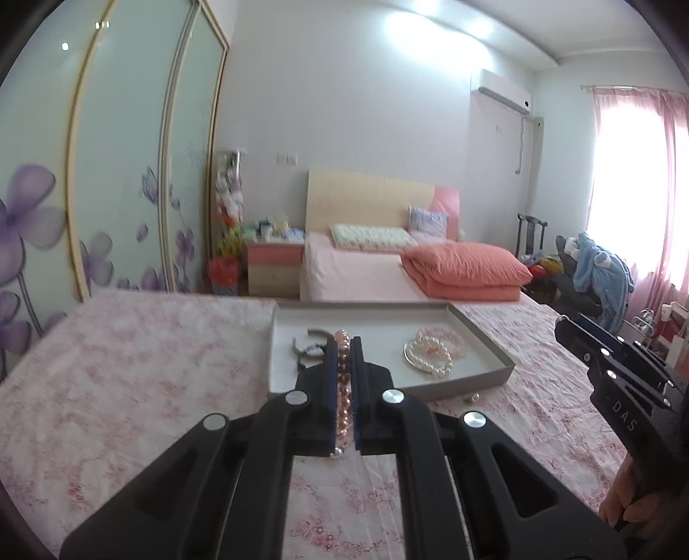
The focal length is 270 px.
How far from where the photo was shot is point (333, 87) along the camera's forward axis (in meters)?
1.87

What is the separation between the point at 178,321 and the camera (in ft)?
1.24

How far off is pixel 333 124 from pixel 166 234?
5.313 feet

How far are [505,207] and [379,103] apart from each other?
6.016 ft

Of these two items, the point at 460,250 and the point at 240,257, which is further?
the point at 240,257

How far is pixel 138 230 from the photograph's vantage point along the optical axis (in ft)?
3.40

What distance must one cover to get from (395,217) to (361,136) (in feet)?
2.65

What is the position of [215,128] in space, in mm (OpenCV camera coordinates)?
(-1115, -1328, 1830)

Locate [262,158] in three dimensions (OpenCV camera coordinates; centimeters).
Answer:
(-69.9, -105.3, 202.4)

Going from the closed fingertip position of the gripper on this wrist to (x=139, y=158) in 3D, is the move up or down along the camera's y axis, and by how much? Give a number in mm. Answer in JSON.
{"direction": "up", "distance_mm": 647}

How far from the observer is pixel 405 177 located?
2.29 m

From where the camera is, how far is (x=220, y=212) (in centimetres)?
195.5

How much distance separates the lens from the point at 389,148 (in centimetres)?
217.1

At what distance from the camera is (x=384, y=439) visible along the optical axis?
0.216 ft

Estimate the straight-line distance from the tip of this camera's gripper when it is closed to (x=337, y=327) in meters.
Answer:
0.29

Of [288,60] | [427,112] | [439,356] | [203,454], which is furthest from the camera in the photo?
[427,112]

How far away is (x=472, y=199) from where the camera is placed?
248.6 cm

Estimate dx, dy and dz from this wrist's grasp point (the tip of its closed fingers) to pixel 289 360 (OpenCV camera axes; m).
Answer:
(-0.072, 0.070, 0.204)

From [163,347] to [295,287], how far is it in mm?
1811

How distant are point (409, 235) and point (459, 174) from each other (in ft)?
3.17

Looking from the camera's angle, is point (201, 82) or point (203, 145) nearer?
point (201, 82)

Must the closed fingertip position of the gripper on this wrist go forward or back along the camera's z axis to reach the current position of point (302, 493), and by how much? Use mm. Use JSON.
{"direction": "forward", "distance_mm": 37}

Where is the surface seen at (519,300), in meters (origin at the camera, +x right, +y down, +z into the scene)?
(1.092, 0.117, 1.376)

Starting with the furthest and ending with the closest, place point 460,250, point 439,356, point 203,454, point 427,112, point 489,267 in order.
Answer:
1. point 427,112
2. point 460,250
3. point 489,267
4. point 439,356
5. point 203,454

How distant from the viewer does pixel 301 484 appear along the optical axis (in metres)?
0.18

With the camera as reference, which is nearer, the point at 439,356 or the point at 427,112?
the point at 439,356

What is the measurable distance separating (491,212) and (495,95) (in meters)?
1.35
